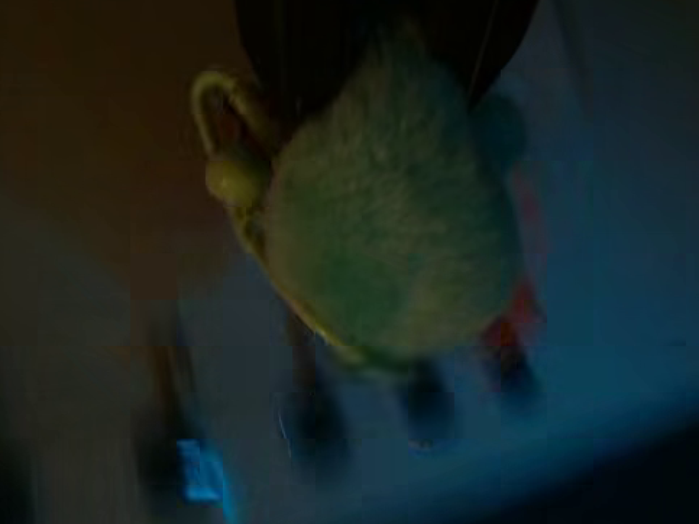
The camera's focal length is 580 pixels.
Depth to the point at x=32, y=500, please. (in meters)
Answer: 0.171
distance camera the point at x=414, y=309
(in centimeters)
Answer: 9.0
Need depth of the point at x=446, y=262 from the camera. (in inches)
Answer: 3.3
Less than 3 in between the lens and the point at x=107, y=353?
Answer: no
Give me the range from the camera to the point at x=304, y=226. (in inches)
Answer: 3.3
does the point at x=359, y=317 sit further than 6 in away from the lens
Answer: no
